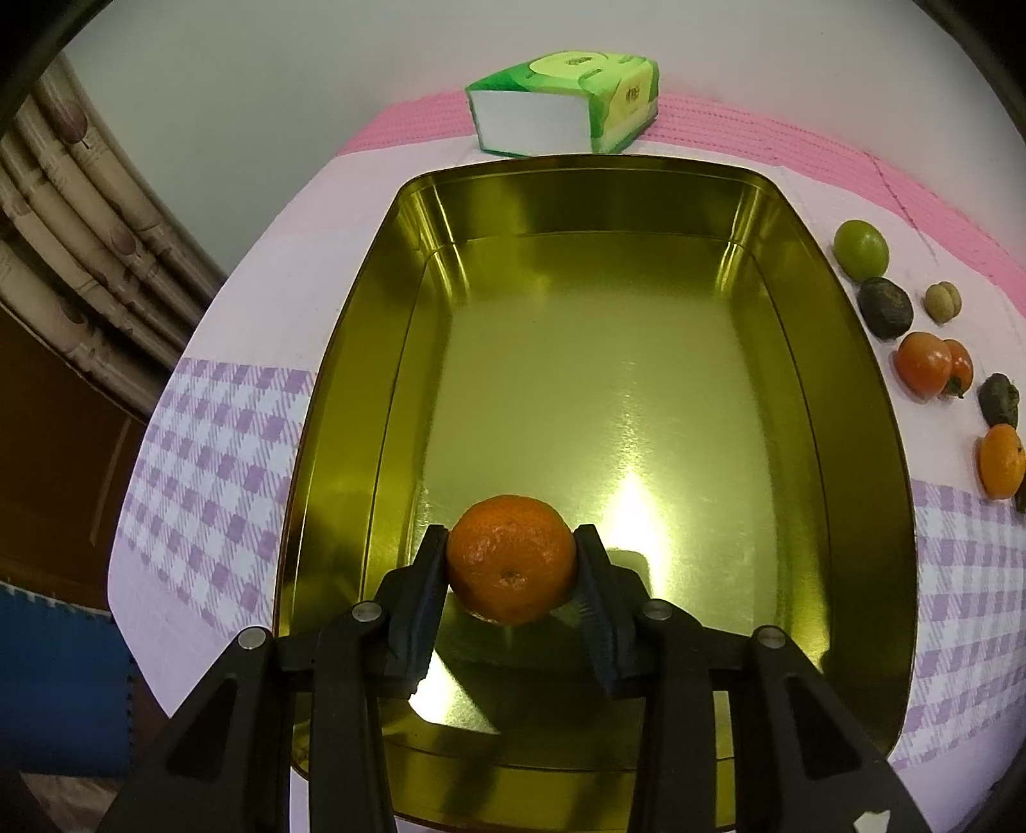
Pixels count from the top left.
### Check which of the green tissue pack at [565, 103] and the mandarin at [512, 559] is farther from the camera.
green tissue pack

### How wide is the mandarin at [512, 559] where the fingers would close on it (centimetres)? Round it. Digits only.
4

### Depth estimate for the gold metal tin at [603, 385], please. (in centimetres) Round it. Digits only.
15

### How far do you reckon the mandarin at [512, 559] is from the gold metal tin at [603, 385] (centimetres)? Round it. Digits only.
8

